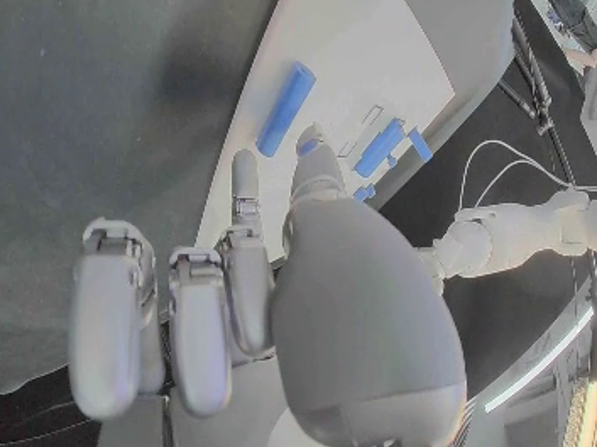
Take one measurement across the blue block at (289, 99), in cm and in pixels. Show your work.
Real size ≈ 5.0 cm
Edges: (262, 154), (305, 68)
Size in the image = sqrt((305 - 262)^2 + (154 - 68)^2) = 96 px
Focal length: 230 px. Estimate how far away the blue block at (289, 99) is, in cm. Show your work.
Distance from the camera = focal length * real size / size in the image = 230 * 5.0 / 96 = 12.0 cm
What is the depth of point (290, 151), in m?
0.184
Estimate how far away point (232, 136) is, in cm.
13.5
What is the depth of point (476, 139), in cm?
56.0
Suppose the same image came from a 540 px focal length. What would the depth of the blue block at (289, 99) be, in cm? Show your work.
Distance from the camera = focal length * real size / size in the image = 540 * 5.0 / 96 = 28.1 cm
